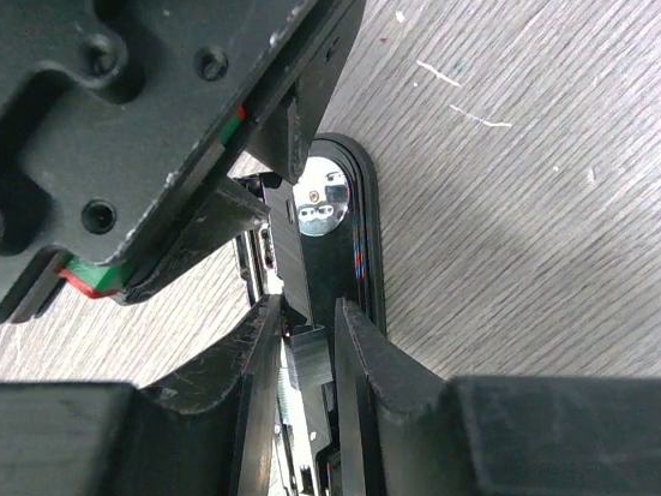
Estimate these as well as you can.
From where the picture was taken, the spot at pixel (295, 474) is about 15.8 cm away.
The spot at pixel (655, 202) has a depth from the camera of 12.9 cm.
Straight-line distance, the spot at pixel (295, 474) to the spot at pixel (264, 388): 7.7 cm.
